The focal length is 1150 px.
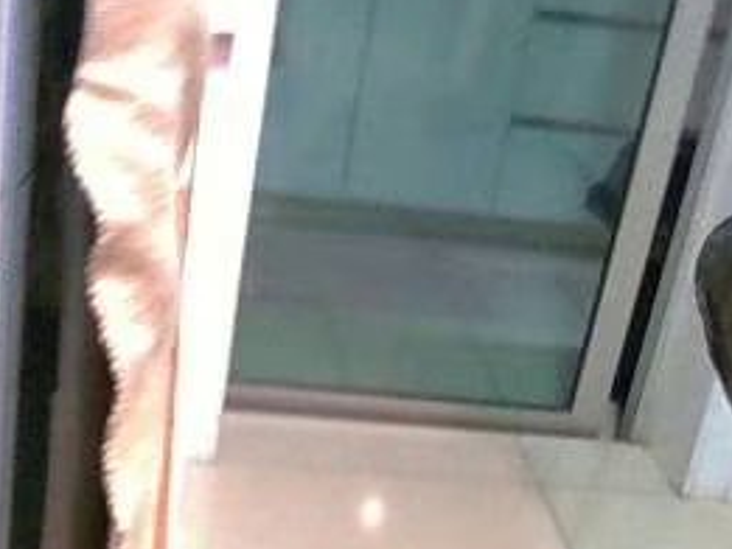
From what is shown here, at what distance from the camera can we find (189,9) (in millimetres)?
316

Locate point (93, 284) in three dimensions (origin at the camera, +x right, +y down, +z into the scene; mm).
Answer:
(-73, 3, 305)

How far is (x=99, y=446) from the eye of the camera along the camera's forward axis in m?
0.34

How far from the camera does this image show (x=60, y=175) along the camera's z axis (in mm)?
304

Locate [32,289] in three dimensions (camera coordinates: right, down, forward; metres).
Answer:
(-0.094, 0.004, 0.320)

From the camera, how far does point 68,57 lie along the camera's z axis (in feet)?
0.96

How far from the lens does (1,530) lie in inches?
14.33

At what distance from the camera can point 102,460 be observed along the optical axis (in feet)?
1.11

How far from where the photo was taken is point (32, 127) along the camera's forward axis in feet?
0.98

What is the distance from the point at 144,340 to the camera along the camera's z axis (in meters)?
0.33

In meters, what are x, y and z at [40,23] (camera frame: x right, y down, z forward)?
(-0.084, -0.064, 0.284)

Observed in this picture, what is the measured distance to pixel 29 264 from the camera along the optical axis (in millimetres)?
316
